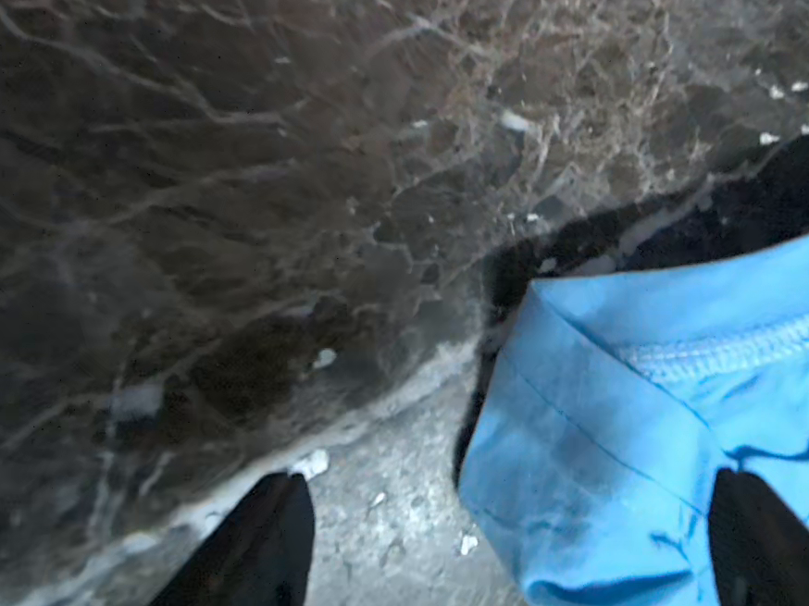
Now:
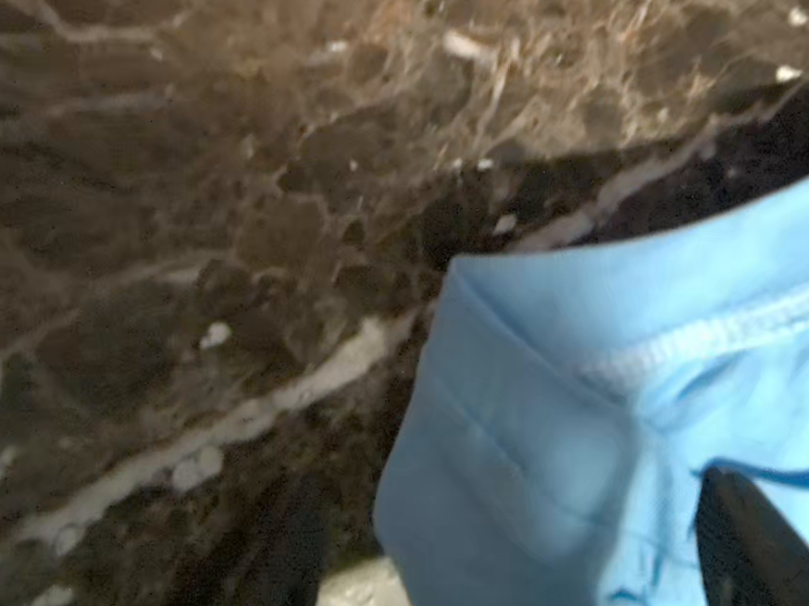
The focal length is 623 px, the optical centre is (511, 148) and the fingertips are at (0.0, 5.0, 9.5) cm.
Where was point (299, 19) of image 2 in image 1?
[391, 103]
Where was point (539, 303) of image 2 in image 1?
[599, 312]
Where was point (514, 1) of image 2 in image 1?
[555, 84]
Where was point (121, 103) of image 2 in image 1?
[256, 172]
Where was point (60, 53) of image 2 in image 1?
[210, 133]
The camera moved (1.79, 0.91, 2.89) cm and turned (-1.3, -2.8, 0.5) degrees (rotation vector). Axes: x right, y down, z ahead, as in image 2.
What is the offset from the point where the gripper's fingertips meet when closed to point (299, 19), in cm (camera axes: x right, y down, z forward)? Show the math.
In image 1: (391, 103)
Lens distortion: small
Without the rotation = (391, 103) rotated by (1.3, 2.8, -0.5) degrees = (422, 90)
Shift in x = 422 - 299 = 123 px
Pixels from centre = 422 - 511 = -89 px
Depth = (focal length × move right - pixels from centre × move ahead) / shift = (623 × 1.79 - (-89) × 2.89) / 123 = (1115.17 - (-257.21)) / 123 = 1372.38 / 123 = 11.2 cm
Right of the camera = (x - centre x) × depth / focal length = (299 - 511) × 11.2 / 623 = -3.8 cm
Down from the camera = (y - centre y) × depth / focal length = (19 - 148) × 11.2 / 623 = -2.3 cm
From the fingertips = (right, down, depth) - fingertips = (-3.8, -2.3, 11.2) - (0.0, 5.0, 9.5) = (-3.8, -7.3, 1.7) cm
Would the fingertips close on that exact spot? no
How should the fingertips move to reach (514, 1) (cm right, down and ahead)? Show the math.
In image 1: (555, 84)
Lens distortion: small
Without the rotation = (555, 84) rotated by (1.3, 2.8, -0.5) degrees = (585, 69)
Shift in x = 585 - 514 = 71 px
Pixels from centre = 585 - 511 = 74 px
Depth = (focal length × move right - pixels from centre × move ahead) / shift = (623 × 1.79 - 74 × 2.89) / 71 = (1115.17 - 213.86) / 71 = 901.31 / 71 = 12.7 cm
Right of the camera ≈ 0.1 cm
Down from the camera ≈ -2.8 cm
From the fingertips = (right, down, depth) - fingertips = (0.1, -2.8, 12.7) - (0.0, 5.0, 9.5) = (0.1, -7.8, 3.2) cm
Would the fingertips close on that exact spot? no
